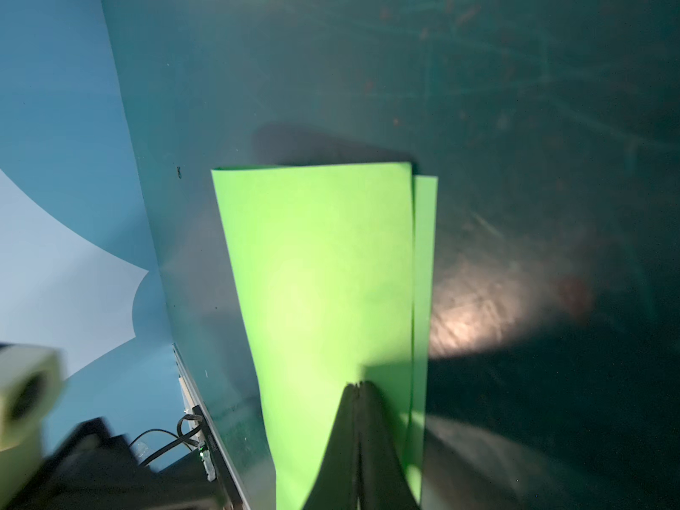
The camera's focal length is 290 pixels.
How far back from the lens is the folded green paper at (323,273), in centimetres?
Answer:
8.8 centimetres
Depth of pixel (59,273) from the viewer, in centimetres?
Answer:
52.2 centimetres
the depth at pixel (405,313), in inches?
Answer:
2.7 inches
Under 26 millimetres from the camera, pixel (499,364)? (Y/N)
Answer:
N
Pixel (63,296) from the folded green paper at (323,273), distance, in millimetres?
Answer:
656 millimetres
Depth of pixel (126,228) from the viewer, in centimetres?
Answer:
55.5 centimetres
